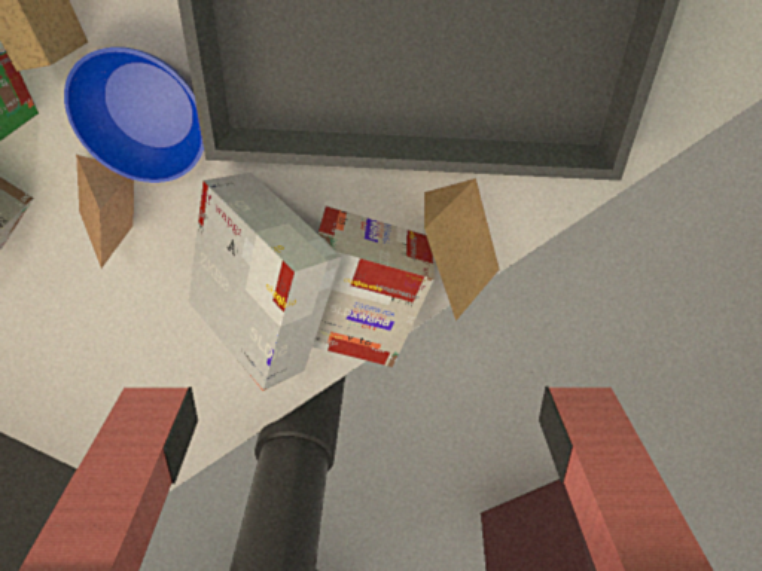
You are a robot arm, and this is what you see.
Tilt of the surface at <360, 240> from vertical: 0 deg
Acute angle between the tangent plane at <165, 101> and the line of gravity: 90 deg
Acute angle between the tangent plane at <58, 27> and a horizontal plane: 90 deg
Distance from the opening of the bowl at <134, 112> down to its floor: 24 mm
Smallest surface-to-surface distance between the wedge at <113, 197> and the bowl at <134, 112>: 12 mm
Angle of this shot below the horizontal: 52 deg
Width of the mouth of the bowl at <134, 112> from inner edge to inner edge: 89 mm
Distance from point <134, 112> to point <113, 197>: 63 mm
